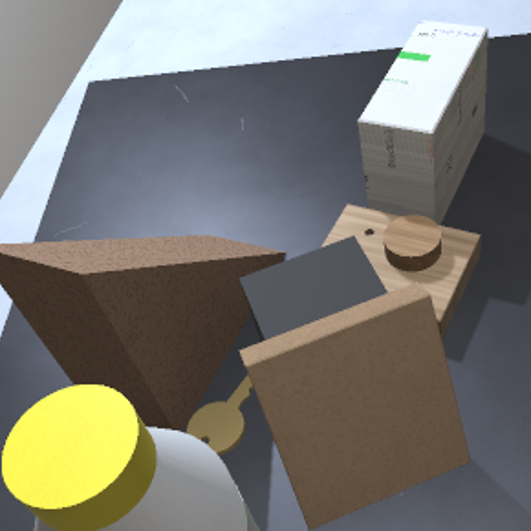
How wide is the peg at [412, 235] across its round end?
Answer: approx. 1 inch
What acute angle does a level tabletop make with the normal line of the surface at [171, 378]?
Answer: approx. 0°
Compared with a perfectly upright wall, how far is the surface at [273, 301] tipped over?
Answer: approx. 90°
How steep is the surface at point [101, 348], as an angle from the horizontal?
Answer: approx. 90°
